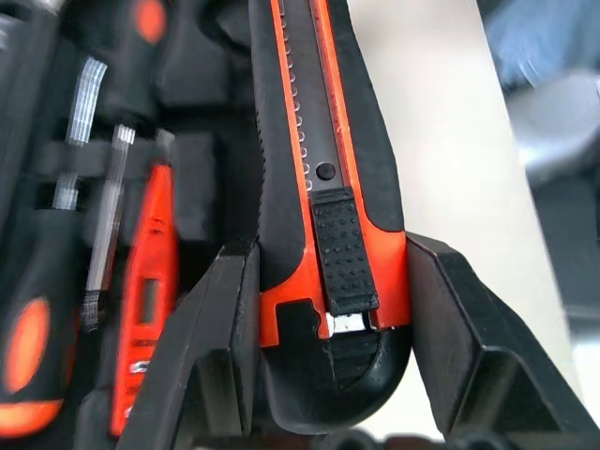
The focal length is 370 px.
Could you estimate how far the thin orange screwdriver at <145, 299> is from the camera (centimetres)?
14.0 centimetres
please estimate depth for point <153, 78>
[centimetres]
18.1 centimetres
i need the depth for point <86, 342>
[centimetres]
14.0 centimetres
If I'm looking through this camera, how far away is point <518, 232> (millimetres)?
164 millimetres
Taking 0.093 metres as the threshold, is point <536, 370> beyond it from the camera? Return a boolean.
false
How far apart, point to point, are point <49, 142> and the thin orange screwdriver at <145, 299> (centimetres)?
9.3 centimetres
